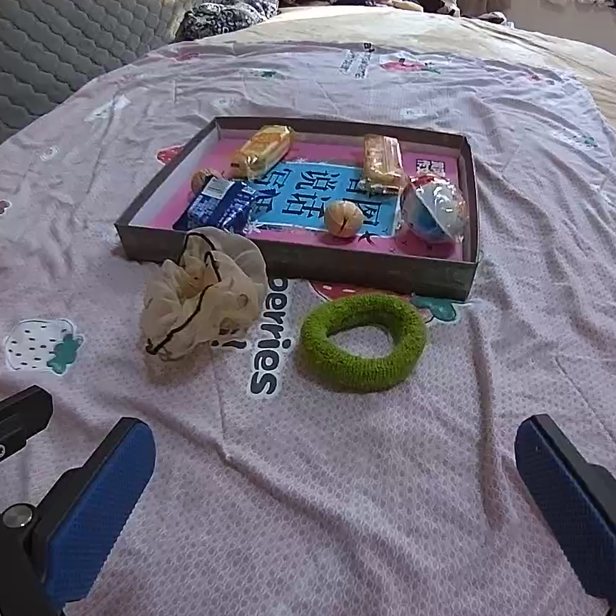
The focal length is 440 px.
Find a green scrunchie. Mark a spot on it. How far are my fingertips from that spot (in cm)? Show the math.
Where the fingertips would meet: at (341, 414), depth ≈ 12.9 cm
Green scrunchie: at (351, 372), depth ≈ 24.6 cm
Forward = object depth − fingertip depth = 24.6 − 12.9 = 11.7 cm
Right of the fingertips ≈ 0.7 cm
Down from the fingertips ≈ 0.8 cm
Straight-line distance = √(forward² + right² + down²) = √(11.7² + 0.7² + 0.8²) = 11.7 cm
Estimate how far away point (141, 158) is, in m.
0.487
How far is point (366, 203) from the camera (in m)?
0.409
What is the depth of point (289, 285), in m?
0.335
